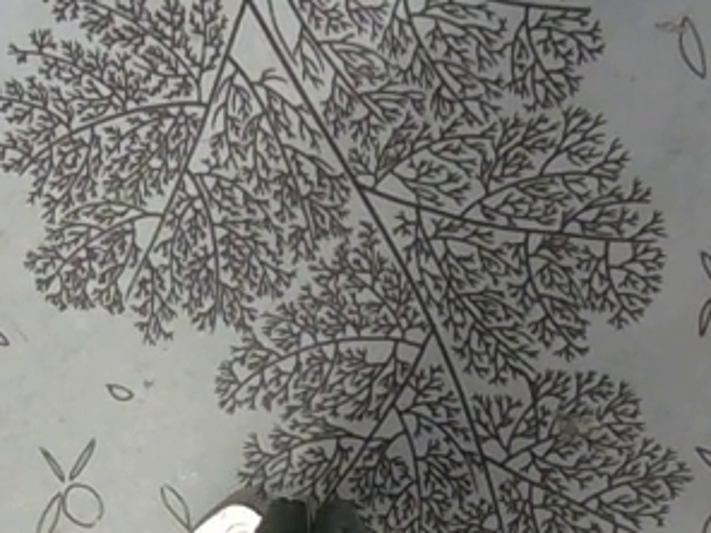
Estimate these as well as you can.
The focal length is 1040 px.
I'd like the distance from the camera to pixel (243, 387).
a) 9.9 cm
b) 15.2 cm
b
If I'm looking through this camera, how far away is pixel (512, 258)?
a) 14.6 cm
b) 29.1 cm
a
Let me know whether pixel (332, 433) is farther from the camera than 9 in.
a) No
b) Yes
a
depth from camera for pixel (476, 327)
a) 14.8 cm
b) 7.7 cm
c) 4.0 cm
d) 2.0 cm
a
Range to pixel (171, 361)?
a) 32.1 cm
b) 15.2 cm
b
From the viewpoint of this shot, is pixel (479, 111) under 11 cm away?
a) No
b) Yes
a
